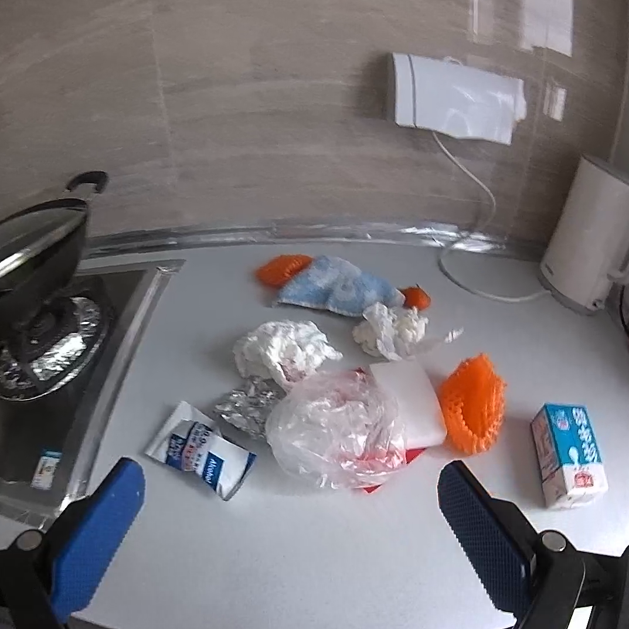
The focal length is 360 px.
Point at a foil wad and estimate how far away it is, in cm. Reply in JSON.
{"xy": [247, 406], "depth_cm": 37.0}
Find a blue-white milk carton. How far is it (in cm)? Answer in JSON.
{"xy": [569, 454], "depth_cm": 26.6}
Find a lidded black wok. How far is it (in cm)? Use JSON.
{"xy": [9, 262], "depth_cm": 25.9}
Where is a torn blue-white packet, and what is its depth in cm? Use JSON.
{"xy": [201, 449], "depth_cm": 30.9}
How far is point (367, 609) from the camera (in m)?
0.237
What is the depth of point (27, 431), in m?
0.344
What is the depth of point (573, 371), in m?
0.385
